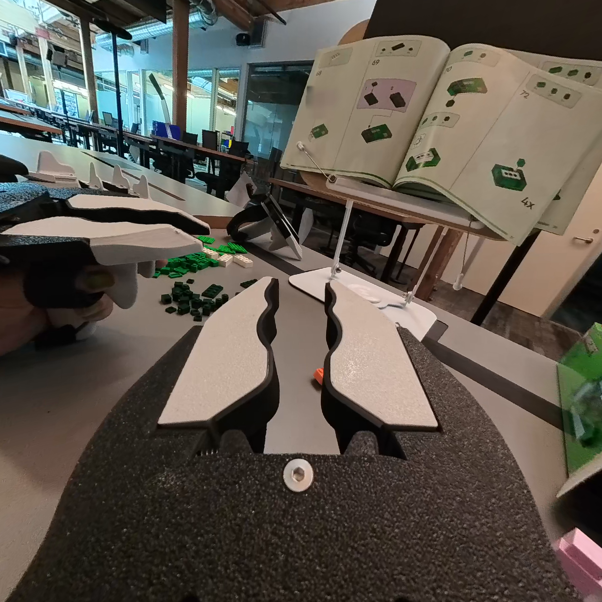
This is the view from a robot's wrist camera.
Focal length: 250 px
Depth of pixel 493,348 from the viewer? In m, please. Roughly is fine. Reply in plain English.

Roughly 0.4 metres from the viewpoint.

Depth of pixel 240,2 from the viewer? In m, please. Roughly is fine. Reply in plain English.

Roughly 4.2 metres from the viewpoint.

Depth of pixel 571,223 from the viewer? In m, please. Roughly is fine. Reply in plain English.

Roughly 2.6 metres from the viewpoint.

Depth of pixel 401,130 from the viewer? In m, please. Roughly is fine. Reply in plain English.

Roughly 0.3 metres from the viewpoint.

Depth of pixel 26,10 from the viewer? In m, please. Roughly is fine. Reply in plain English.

Roughly 4.6 metres from the viewpoint.

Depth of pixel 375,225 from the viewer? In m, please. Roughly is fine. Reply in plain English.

Roughly 1.7 metres from the viewpoint.

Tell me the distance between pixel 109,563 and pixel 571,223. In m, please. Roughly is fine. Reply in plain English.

About 3.9 metres.

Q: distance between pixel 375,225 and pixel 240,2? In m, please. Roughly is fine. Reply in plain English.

Just about 5.4 metres.

